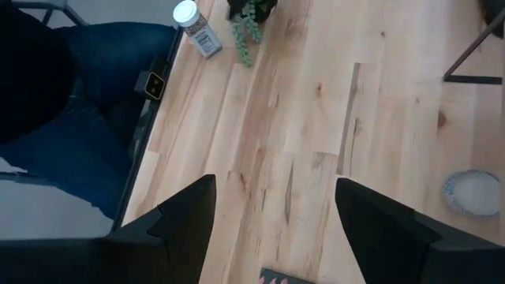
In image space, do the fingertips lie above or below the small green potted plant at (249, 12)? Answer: Below.
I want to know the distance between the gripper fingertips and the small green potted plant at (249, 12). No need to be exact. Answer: About 0.42 metres.
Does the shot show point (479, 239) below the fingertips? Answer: Yes.
